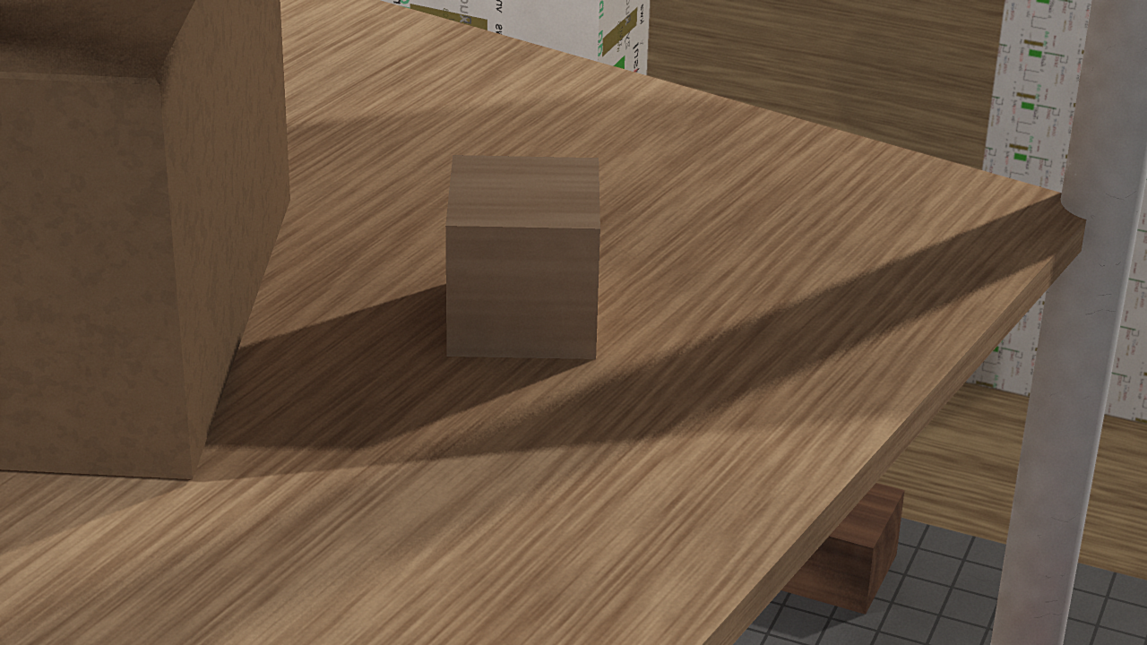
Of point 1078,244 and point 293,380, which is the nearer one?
point 293,380

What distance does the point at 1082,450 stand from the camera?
52.1 cm

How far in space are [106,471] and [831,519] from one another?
132mm

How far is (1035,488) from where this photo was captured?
52.9 centimetres

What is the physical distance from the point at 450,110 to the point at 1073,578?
193 millimetres

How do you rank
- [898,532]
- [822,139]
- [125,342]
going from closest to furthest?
[125,342]
[822,139]
[898,532]

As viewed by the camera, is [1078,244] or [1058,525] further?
[1058,525]

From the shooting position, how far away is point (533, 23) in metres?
0.61

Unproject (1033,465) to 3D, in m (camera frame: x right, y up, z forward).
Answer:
(0.111, -0.034, 0.527)

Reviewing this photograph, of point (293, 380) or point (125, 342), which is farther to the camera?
point (293, 380)

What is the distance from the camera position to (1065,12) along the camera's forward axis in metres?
2.17

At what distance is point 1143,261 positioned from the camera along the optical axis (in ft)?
7.45

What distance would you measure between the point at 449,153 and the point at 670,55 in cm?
267.3

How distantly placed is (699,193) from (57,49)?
0.17 meters

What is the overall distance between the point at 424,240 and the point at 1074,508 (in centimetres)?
17.5

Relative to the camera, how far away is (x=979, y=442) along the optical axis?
232.9 cm

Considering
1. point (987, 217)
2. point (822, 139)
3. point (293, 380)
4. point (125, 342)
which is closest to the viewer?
point (125, 342)

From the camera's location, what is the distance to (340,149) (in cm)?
51.1

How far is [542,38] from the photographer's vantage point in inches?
24.20

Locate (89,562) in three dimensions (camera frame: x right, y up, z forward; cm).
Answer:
(-8.3, -4.1, 37.6)

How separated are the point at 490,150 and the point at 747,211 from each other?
0.212ft

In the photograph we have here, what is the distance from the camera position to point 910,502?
223.6 cm

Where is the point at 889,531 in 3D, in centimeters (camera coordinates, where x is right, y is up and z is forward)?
(9.5, -6.3, 66.1)
